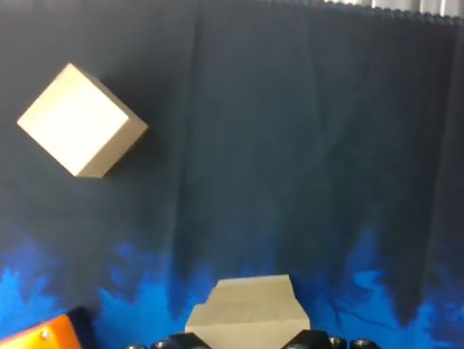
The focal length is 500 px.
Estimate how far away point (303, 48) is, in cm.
43.0
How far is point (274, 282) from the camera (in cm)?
39.1
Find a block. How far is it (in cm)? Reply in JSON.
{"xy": [77, 119], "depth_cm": 37.9}
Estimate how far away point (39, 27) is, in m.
0.436
